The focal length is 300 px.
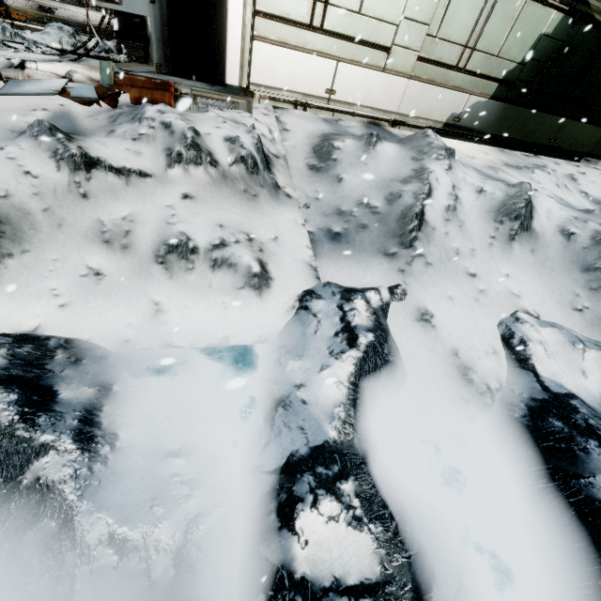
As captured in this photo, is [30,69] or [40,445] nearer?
[40,445]

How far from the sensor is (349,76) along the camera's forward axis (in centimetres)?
665

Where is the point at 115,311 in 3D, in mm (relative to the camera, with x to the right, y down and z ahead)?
(-1897, 110, 3074)

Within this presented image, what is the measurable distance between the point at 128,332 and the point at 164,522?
1.73 metres

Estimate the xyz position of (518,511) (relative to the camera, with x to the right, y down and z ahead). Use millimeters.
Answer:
(2026, 1957, 2789)

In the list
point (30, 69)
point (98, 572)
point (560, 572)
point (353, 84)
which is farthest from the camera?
point (353, 84)

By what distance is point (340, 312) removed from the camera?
139 inches

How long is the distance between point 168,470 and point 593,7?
1256 centimetres

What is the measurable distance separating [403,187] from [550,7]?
608 cm

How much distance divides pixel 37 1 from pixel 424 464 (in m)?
15.3

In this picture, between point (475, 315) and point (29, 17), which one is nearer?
point (475, 315)

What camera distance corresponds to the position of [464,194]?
5391 mm

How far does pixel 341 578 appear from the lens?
1873 millimetres

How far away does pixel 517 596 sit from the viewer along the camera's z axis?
2.40m

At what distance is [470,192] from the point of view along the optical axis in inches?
215

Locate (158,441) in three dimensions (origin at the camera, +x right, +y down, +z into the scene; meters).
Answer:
(-1.17, 1.16, 2.46)

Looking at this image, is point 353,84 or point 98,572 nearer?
point 98,572

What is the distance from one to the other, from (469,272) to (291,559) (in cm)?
425

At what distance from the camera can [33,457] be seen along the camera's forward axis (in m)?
2.06

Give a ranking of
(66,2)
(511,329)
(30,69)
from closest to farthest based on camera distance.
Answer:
(511,329), (30,69), (66,2)

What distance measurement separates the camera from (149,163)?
376cm

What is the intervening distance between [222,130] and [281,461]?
4.34 m

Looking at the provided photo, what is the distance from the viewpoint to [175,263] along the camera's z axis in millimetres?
3385
